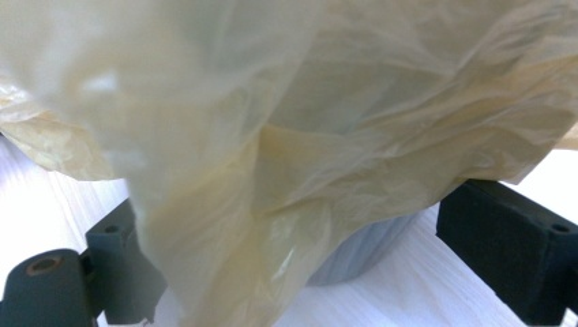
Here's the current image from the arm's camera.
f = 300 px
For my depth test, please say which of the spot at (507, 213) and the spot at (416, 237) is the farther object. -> the spot at (416, 237)
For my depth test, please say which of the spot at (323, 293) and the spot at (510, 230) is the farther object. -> the spot at (323, 293)
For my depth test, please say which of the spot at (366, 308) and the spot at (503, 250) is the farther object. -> the spot at (366, 308)
